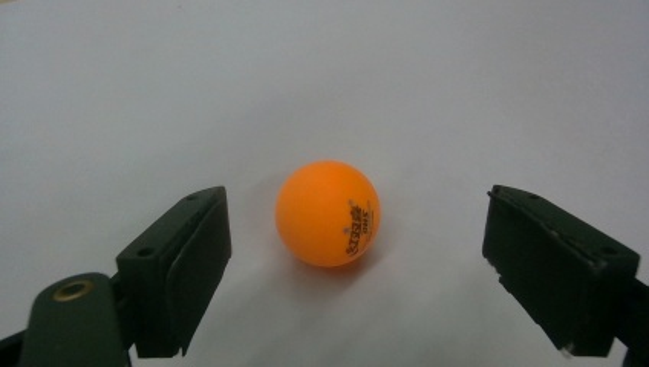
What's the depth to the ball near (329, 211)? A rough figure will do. About 4 in.
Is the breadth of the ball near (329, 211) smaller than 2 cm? Nope.
